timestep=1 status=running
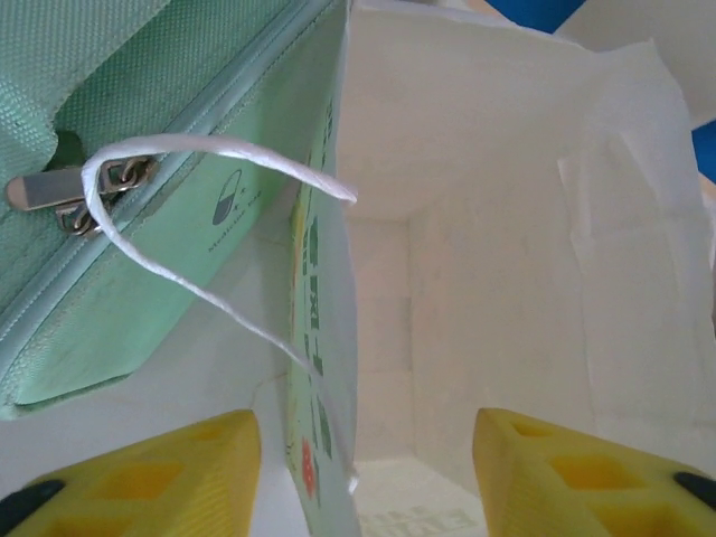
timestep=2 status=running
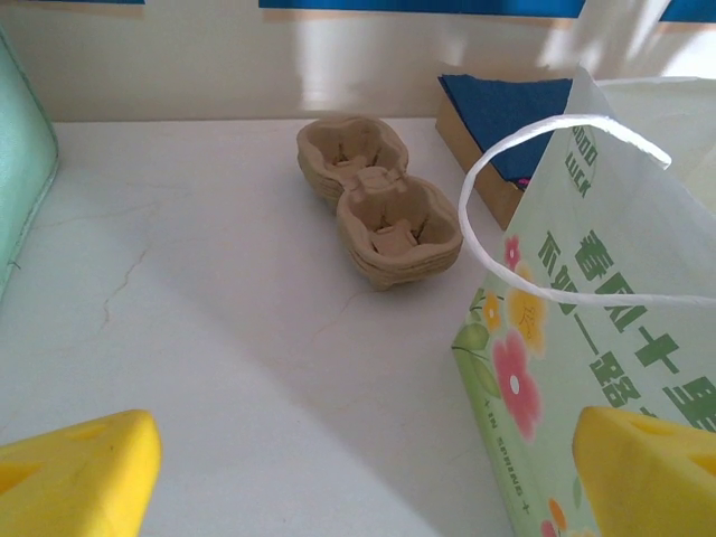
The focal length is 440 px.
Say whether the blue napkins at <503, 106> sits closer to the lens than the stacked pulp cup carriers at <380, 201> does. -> no
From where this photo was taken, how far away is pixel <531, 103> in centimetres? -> I'd say 54.6 centimeters.
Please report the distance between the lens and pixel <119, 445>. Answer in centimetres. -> Its depth is about 8.0 centimeters.
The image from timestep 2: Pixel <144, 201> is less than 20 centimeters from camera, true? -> no
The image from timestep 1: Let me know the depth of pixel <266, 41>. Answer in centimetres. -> 15.3 centimeters or so.
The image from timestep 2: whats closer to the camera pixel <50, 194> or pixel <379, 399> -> Pixel <379, 399> is nearer.
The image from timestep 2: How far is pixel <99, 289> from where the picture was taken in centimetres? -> About 39.9 centimeters from the camera.
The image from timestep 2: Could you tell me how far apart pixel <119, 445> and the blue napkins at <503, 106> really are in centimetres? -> Best guess: 55.3 centimeters.
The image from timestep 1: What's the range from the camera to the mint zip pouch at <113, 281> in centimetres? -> The mint zip pouch at <113, 281> sits about 15.3 centimeters away.
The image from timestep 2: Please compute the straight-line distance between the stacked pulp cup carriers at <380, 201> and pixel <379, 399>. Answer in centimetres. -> Just about 18.4 centimeters.
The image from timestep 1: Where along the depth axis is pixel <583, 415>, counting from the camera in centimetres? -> Its depth is about 20.3 centimeters.
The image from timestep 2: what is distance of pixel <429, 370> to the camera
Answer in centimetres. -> 38.0 centimeters or so.
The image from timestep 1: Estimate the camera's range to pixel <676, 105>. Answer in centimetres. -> 15.7 centimeters or so.
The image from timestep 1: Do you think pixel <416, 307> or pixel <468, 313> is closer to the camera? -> Should be pixel <468, 313>.
